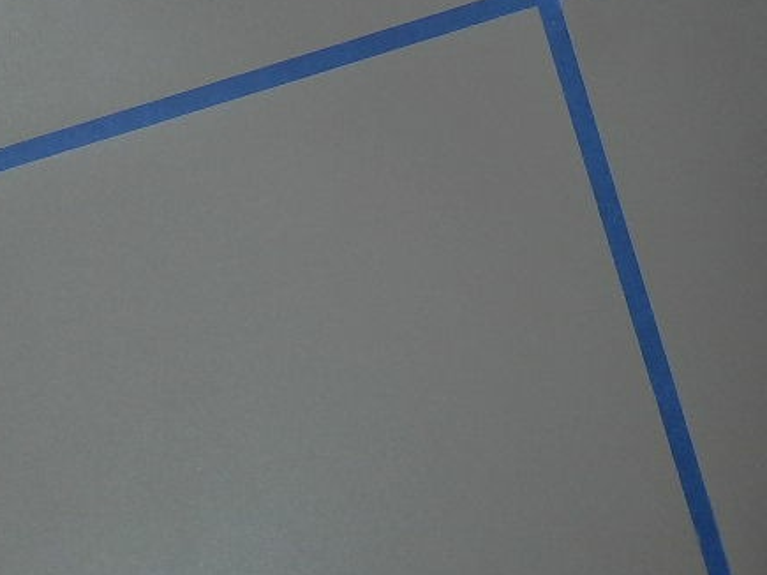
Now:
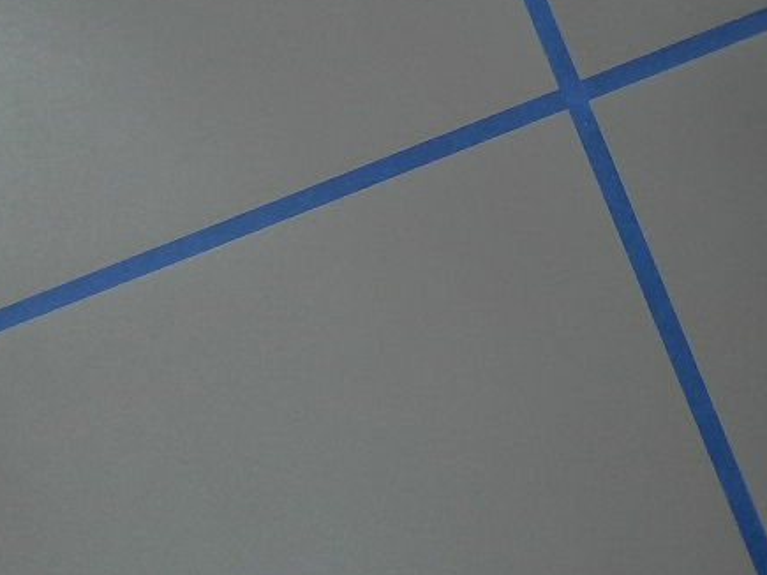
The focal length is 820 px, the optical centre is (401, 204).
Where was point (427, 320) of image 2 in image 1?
[377, 209]
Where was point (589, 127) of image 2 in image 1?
[557, 26]
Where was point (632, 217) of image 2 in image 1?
[591, 122]
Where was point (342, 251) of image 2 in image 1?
[297, 134]
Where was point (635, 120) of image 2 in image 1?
[604, 23]
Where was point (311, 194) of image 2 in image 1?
[268, 73]
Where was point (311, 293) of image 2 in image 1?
[262, 174]
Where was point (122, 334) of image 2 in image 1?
[66, 201]
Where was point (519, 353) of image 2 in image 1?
[466, 249]
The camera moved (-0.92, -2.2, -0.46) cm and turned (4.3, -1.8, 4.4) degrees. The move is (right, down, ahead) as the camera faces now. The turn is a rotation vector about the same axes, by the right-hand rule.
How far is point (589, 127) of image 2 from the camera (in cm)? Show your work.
Same point in image 1: (557, 26)
Lens distortion: small
With the camera's turn undone = (557, 26) rotated by (-4.3, 1.8, -4.4) degrees = (570, 76)
Parallax in y = 76 - 127 = -51 px
Pixels from centre = 76 - 204 = -128 px
Depth = (focal length · move down - pixels from centre · move ahead) / parallax = (820 · (-2.2) - (-128) · (-0.46)) / (-51) = (-1804 - 58.88) / (-51) = -1862.88 / (-51) = 36.5 cm
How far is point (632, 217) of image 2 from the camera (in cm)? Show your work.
Same point in image 1: (591, 122)
Lens distortion: small
With the camera's turn undone = (591, 122) rotated by (-4.3, 1.8, -4.4) degrees = (613, 168)
Parallax in y = 168 - 217 = -49 px
Pixels from centre = 168 - 204 = -36 px
Depth = (focal length · move down - pixels from centre · move ahead) / parallax = (820 · (-2.2) - (-36) · (-0.46)) / (-49) = (-1804 - 16.56) / (-49) = -1820.56 / (-49) = 37.2 cm
